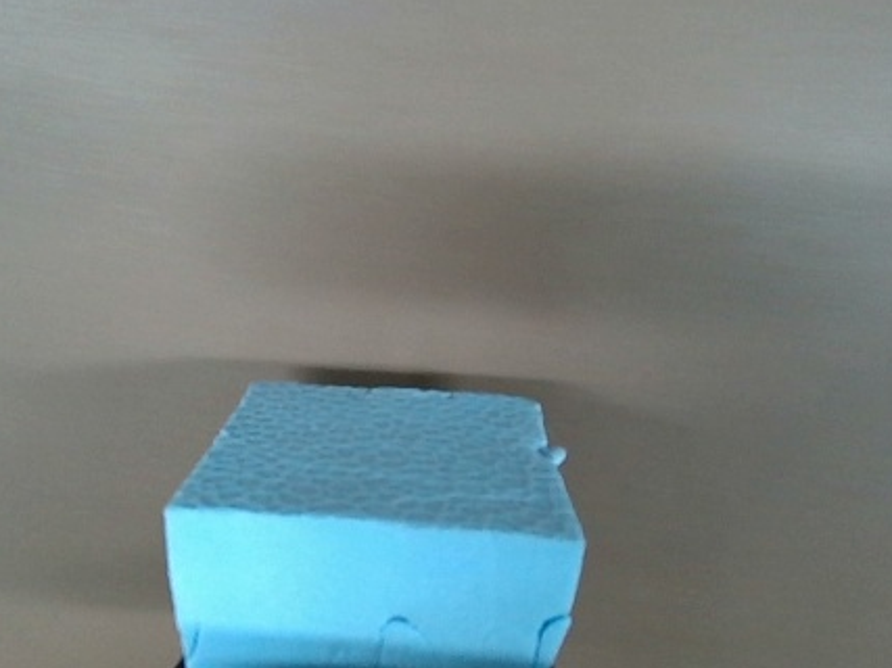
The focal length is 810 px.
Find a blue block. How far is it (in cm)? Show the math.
Pixel: (377, 545)
Endpoints: (175, 608), (567, 630)
Size in pixels = √((567 - 175)² + (630 - 608)²) = 393 px
True size ≈ 5.8 cm
Distance from the camera = focal length · true size / size in pixels = 810 · 5.8 / 393 = 12.0 cm
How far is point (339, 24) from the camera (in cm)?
16.3
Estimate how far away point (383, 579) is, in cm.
11.6
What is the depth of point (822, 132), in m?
0.173
